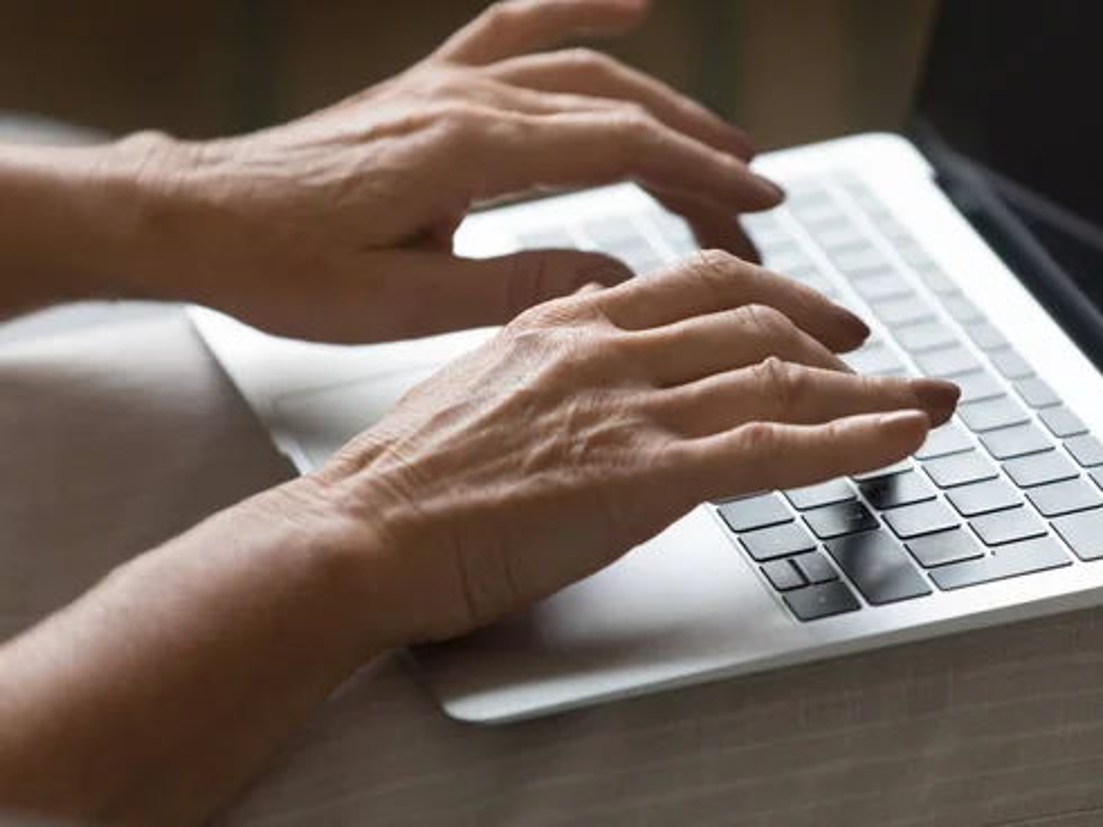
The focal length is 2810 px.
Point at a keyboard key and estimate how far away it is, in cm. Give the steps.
Location: (1003, 565)
Opposite edges: (933, 578), (1065, 553)
Apparent size = √((1065 − 933)² + (578 − 553)²) = 134 px
Actual size ≈ 4.4 cm
Distance from the camera = focal length × actual size / apparent size = 2810 × 4.4 / 134 = 92.3 cm
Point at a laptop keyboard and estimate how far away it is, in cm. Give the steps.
Location: (962, 466)
Opposite edges: (661, 214), (1052, 565)
Apparent size = √((1052 − 661)² + (565 − 214)²) = 525 px
Actual size ≈ 18.1 cm
Distance from the camera = focal length × actual size / apparent size = 2810 × 18.1 / 525 = 96.9 cm
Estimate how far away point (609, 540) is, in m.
0.89
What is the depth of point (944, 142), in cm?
119.0
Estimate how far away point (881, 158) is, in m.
1.20
